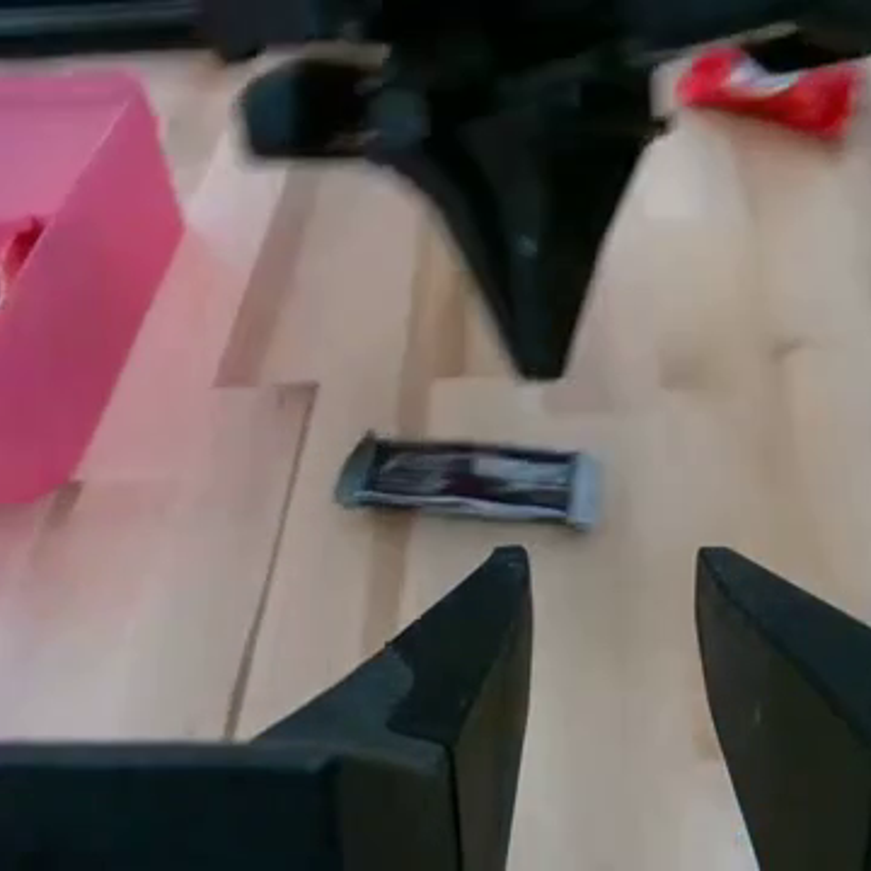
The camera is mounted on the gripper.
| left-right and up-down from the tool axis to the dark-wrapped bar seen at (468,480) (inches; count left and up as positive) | [1.4, -1.9] |
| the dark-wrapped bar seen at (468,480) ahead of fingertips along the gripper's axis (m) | 0.149 |
